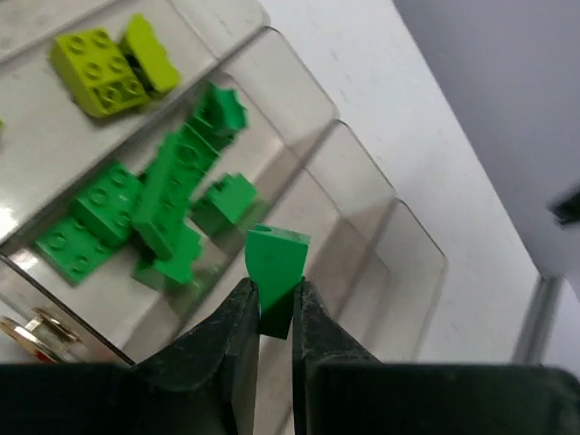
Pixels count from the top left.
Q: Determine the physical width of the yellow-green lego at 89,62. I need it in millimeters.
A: 36
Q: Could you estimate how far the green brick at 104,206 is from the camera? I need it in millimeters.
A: 226
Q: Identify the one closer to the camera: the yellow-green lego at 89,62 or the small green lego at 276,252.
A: small green lego
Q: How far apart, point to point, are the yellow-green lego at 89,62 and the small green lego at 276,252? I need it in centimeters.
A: 18.7
